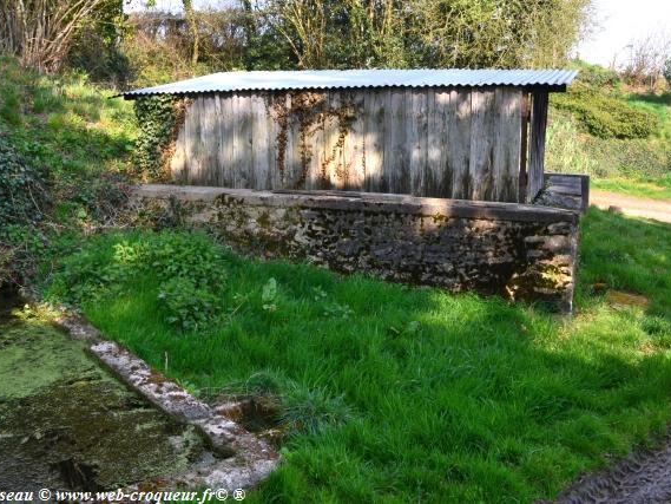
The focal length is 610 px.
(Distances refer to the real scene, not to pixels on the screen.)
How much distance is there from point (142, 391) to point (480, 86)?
555cm

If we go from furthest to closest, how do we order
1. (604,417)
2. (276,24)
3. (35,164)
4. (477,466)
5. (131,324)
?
(276,24)
(35,164)
(131,324)
(604,417)
(477,466)

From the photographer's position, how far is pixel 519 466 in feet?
12.7

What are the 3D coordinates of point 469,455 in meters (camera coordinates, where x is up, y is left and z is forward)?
(-1.30, -0.86, 3.93)

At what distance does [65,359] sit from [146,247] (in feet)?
7.18

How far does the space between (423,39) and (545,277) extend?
16569 mm

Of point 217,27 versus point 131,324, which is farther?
point 217,27

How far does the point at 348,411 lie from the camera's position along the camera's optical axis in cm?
440

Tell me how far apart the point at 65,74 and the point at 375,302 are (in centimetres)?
1257

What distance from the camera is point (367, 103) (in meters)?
8.48

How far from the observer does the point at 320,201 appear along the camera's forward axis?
7787 millimetres

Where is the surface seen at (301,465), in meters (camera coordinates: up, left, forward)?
(-1.29, 0.21, 3.71)

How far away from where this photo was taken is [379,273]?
762cm

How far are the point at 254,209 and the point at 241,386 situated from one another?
152 inches

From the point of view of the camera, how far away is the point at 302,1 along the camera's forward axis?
869 inches

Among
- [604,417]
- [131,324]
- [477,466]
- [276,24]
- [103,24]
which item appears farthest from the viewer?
[276,24]

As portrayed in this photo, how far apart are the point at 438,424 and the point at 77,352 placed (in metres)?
3.12

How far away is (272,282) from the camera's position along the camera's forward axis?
6479mm

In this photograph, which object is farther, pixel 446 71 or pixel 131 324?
pixel 446 71

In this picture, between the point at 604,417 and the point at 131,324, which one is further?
the point at 131,324

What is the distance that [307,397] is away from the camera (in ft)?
14.5

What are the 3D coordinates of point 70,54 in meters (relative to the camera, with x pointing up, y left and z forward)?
(5.61, 7.55, 17.30)

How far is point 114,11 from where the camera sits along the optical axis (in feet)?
56.6
